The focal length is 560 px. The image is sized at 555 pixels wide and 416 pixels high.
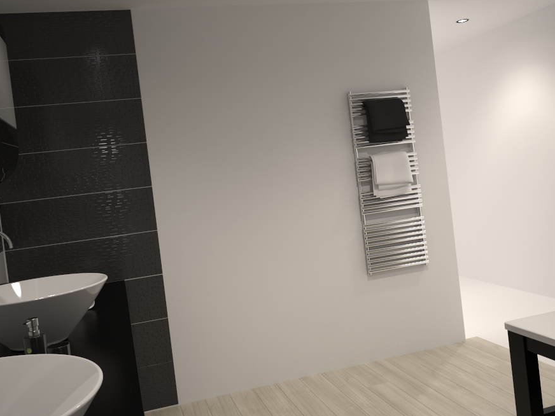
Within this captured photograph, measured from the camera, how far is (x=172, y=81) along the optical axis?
11.7ft

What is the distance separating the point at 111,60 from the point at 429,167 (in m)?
2.32

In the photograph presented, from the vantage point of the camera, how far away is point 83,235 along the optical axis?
11.3 ft

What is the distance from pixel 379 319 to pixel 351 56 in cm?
187

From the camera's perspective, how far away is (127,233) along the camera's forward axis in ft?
11.5

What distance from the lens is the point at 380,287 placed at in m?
4.02

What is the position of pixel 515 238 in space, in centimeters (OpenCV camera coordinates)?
(230, 30, 550)

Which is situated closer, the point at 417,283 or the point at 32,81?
the point at 32,81

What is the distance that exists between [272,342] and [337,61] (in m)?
1.97

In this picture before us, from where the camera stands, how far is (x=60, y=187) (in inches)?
134

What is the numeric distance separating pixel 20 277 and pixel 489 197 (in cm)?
444

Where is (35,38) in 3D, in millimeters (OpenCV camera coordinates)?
(-1450, -1018, 3338)

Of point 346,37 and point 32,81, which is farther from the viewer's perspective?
point 346,37

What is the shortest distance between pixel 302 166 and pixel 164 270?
114cm

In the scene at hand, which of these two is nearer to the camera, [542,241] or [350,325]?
[350,325]

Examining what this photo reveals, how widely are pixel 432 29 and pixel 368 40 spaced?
1412mm

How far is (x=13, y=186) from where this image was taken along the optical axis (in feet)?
10.9

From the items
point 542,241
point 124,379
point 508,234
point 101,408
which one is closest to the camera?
point 101,408

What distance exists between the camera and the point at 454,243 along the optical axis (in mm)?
4185

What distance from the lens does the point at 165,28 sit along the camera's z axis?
356 cm

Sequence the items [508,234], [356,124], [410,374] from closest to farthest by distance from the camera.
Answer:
[410,374], [356,124], [508,234]

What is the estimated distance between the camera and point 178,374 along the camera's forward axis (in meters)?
3.64

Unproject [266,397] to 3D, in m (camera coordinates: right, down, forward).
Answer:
(-0.07, 1.19, 3.61)
